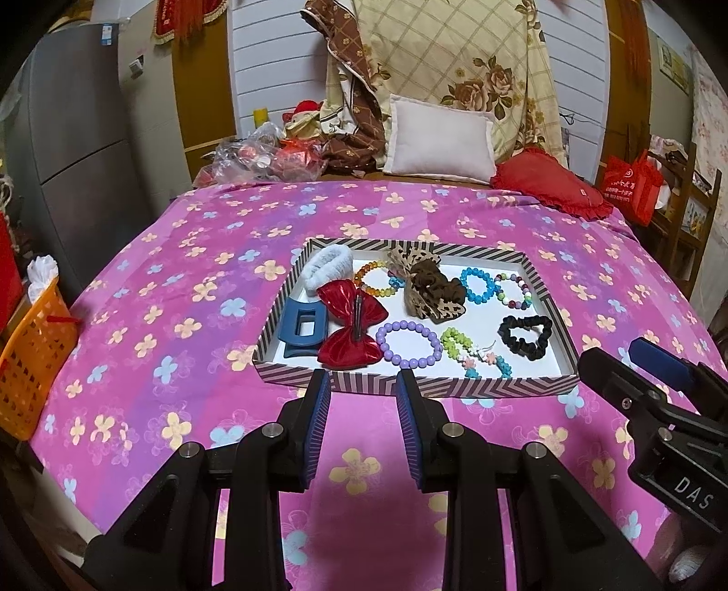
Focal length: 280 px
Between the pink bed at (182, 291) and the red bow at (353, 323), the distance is 0.296 m.
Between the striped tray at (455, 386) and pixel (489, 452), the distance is 0.170 m.
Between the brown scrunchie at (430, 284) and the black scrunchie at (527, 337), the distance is 0.137 m.
